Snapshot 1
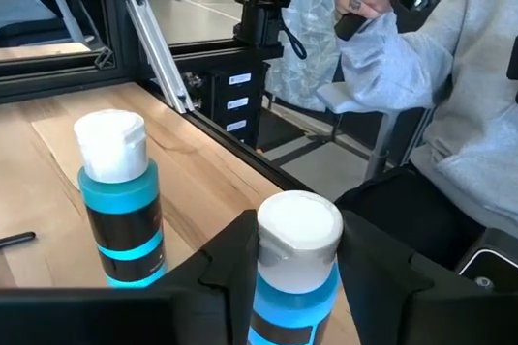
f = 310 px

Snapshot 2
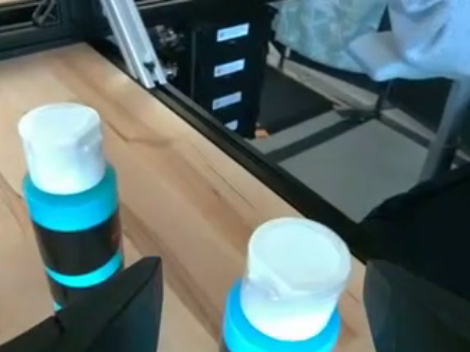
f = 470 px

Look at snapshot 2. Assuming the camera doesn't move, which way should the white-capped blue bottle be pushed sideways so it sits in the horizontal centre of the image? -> right
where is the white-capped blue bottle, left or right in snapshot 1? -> left
